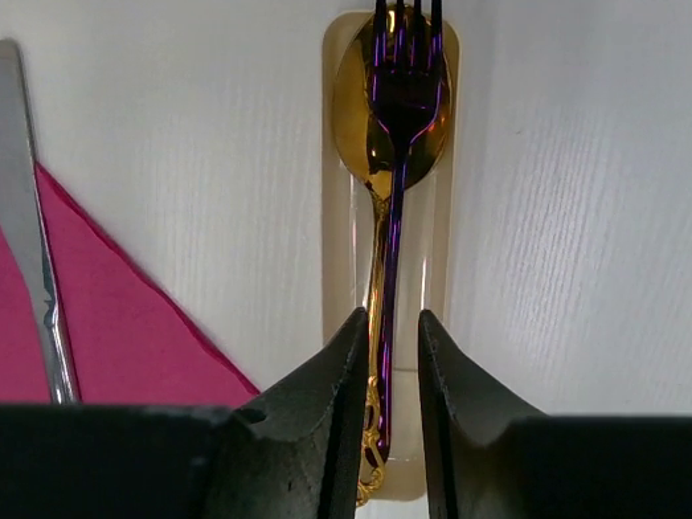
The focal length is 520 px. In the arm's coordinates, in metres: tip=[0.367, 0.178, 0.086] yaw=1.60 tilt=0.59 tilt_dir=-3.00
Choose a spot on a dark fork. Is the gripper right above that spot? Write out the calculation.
Dark fork: at (406, 74)
Where the gripper would land: (406, 252)
Gap right in the image ~ 0.001 m
Gap up in the image ~ 0.069 m
Image right, in the arm's axes = (cos(yaw), sin(yaw)) = (cos(1.60), sin(1.60)) = (-0.029, 1.000)
Image up, in the arm's axes = (-sin(yaw), cos(yaw)) = (-1.000, -0.029)
Move = gap right * image right + gap up * image up = 0.001 * (-0.029, 1.000) + 0.069 * (-1.000, -0.029) = (-0.069, -0.001) m
New position = tip + move = (0.367, 0.178) + (-0.069, -0.001) = (0.298, 0.177) m
Length of the move = sqrt((-0.069)**2 + (-0.001)**2) = 0.069 m
Lined up (within 0.02 m)? 0.069 >= 0.02, so no
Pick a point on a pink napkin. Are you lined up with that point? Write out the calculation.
Pink napkin: at (139, 352)
Where the gripper would land: (406, 252)
Gap right in the image ~ -0.124 m
Gap up in the image ~ -0.052 m
Image right, in the arm's axes = (cos(yaw), sin(yaw)) = (cos(1.60), sin(1.60)) = (-0.029, 1.000)
Image up, in the arm's axes = (-sin(yaw), cos(yaw)) = (-1.000, -0.029)
Move = gap right * image right + gap up * image up = -0.124 * (-0.029, 1.000) + (-0.052) * (-1.000, -0.029) = (0.056, -0.122) m
New position = tip + move = (0.367, 0.178) + (0.056, -0.122) = (0.423, 0.056) m
Length of the move = sqrt(0.056**2 + (-0.122)**2) = 0.134 m
Lined up (within 0.02 m)? 0.134 >= 0.02, so no
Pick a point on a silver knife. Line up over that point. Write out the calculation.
Silver knife: at (9, 144)
Where the gripper would land: (406, 252)
Gap right in the image ~ -0.164 m
Gap up in the image ~ 0.043 m
Image right, in the arm's axes = (cos(yaw), sin(yaw)) = (cos(1.60), sin(1.60)) = (-0.029, 1.000)
Image up, in the arm's axes = (-sin(yaw), cos(yaw)) = (-1.000, -0.029)
Move = gap right * image right + gap up * image up = -0.164 * (-0.029, 1.000) + 0.043 * (-1.000, -0.029) = (-0.038, -0.165) m
New position = tip + move = (0.367, 0.178) + (-0.038, -0.165) = (0.329, 0.013) m
Length of the move = sqrt((-0.038)**2 + (-0.165)**2) = 0.169 m
Already lined up (within 0.02 m)? 0.169 >= 0.02, so no
